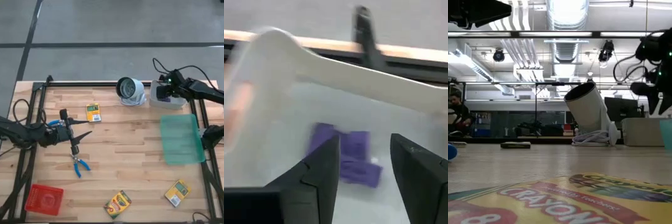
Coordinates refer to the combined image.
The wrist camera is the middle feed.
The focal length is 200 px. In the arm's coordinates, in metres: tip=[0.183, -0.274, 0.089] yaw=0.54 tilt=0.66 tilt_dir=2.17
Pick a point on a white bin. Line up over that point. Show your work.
White bin: at (401, 81)
Where the gripper would land: (365, 156)
Error right in the image ≈ 0.029 m
Error up in the image ≈ 0.056 m
Image right, in the arm's axes = (cos(yaw), sin(yaw)) = (cos(0.54), sin(0.54)) = (0.858, 0.514)
Image up, in the arm's axes = (-sin(yaw), cos(yaw)) = (-0.514, 0.858)
Move = error right * image right + error up * image up = 0.029 * (0.858, 0.514) + 0.056 * (-0.514, 0.858) = (-0.004, 0.063) m
Target = tip + move = (0.183, -0.274) + (-0.004, 0.063) = (0.179, -0.211) m
Distance to move = sqrt((-0.004)^2 + 0.063^2) = 0.063 m
Lined up to begin with (within 0.02 m)? 0.063 >= 0.02, so no
